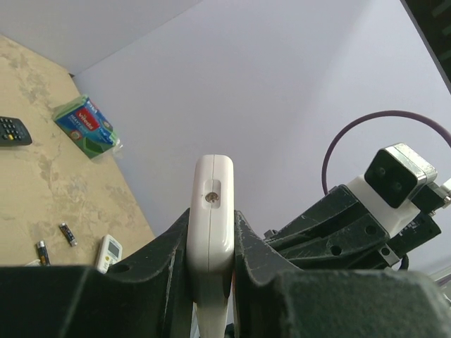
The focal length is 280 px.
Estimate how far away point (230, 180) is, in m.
0.113
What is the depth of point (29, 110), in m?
0.529
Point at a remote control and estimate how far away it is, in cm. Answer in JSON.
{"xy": [15, 134], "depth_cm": 42.7}
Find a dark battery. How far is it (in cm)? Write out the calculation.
Position in the image: (69, 236)
Opposite edges: (61, 223), (75, 245)
Apparent span = sqrt((75 - 61)^2 + (245 - 223)^2) = 26 px
Actual span ≈ 4.3 cm
Distance from the camera = focal length * actual span / apparent span = 280 * 4.3 / 26 = 46.3 cm
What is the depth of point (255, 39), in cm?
79.8
